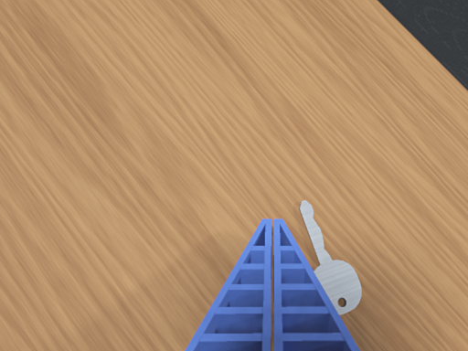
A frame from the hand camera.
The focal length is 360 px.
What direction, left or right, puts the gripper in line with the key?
right
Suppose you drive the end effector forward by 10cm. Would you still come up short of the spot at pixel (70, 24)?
no
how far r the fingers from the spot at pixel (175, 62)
roughly 9.8cm
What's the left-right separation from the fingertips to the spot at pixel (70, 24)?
9.9cm to the left
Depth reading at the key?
roughly 16.0cm
